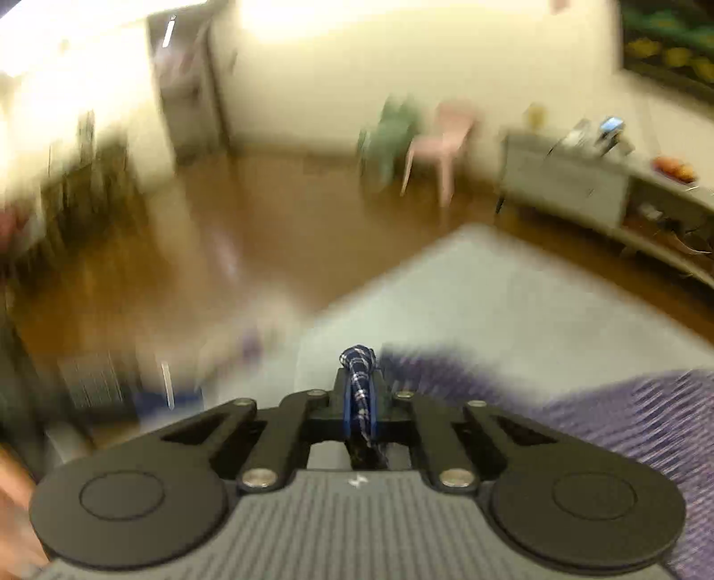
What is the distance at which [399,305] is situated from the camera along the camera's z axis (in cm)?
37.7

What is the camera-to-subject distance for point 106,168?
248.0 centimetres

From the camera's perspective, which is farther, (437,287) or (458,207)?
(458,207)

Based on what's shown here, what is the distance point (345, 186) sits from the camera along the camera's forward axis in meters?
2.329

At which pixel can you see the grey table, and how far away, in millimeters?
(491, 289), 383 millimeters

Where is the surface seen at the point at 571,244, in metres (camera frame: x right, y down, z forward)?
(1.044, -0.292, 1.361)

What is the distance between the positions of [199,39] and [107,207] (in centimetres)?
263.7

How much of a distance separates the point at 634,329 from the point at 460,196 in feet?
5.980

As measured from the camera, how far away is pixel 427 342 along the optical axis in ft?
1.079

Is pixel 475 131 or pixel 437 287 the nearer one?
pixel 437 287

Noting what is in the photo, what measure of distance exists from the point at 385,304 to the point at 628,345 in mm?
291

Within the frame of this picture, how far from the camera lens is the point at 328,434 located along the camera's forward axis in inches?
3.47

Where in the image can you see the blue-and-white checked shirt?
(360,362)

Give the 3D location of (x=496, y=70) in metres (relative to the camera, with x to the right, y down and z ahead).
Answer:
(0.787, -1.304, 1.405)

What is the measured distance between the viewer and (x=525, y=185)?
4.467 ft

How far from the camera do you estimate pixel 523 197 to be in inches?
55.32

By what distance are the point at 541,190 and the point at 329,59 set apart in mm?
2082

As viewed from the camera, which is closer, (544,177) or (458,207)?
(544,177)

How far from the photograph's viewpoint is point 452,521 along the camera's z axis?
0.158ft
